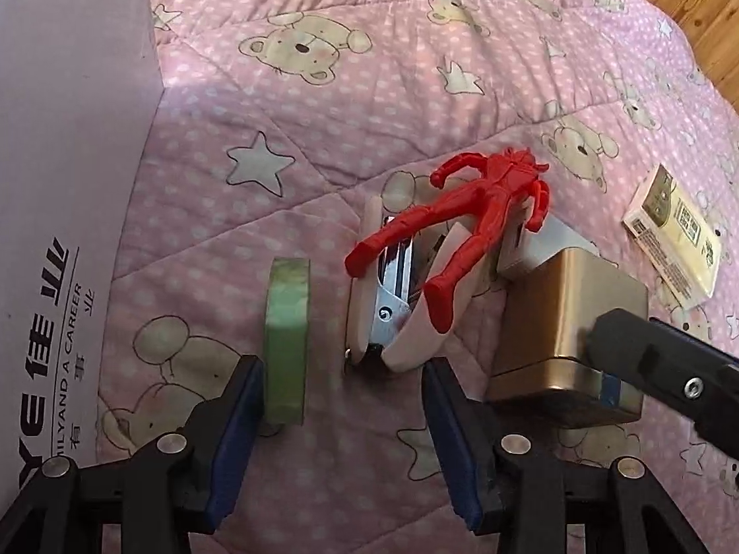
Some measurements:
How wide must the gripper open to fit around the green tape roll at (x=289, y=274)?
I'd put it at 1.2 cm.
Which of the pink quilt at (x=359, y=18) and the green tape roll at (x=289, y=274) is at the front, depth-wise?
The green tape roll is in front.
